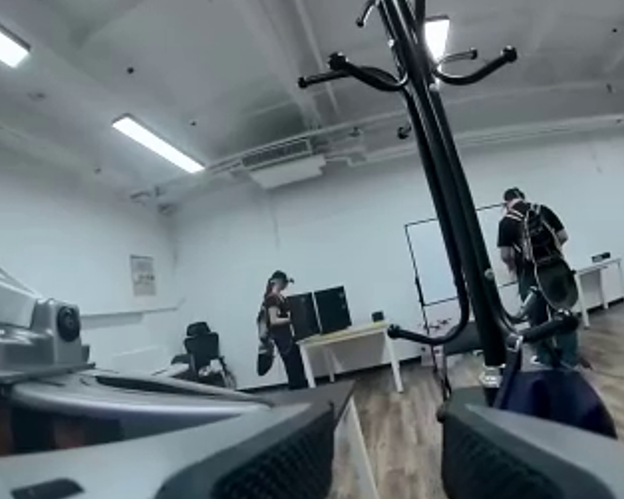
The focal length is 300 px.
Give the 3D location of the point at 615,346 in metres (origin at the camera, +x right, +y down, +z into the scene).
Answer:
(2.776, 0.918, 1.820)

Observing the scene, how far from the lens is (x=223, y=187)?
4.659 metres

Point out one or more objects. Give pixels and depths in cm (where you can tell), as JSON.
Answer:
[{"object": "stand", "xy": [438, 160], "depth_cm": 33.0}, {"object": "bag", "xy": [551, 398]}]

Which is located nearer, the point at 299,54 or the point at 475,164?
the point at 299,54

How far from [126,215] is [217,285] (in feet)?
5.405

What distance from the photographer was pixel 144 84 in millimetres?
2743

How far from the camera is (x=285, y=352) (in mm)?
3241

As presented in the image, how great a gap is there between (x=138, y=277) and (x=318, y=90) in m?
3.430

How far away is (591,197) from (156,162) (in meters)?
5.895

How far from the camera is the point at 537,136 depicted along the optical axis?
330.0 cm

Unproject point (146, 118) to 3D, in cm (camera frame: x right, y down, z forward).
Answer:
(-193.1, -147.5, 320.9)

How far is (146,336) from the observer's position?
156.06 inches

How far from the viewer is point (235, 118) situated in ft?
11.727

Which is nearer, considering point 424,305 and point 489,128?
point 424,305

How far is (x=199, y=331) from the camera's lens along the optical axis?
14.259 ft

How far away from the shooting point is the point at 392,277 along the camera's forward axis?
144.35 inches

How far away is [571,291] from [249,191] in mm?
4182
